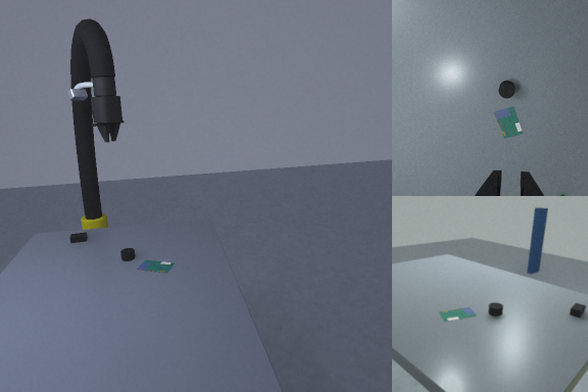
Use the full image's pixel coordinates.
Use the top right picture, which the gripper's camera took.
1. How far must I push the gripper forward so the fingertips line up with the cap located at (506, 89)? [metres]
0.294m
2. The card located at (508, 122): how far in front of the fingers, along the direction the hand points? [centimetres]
31.5cm
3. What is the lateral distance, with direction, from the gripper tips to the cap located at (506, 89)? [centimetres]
left: 1.8cm
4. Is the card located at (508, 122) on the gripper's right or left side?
left
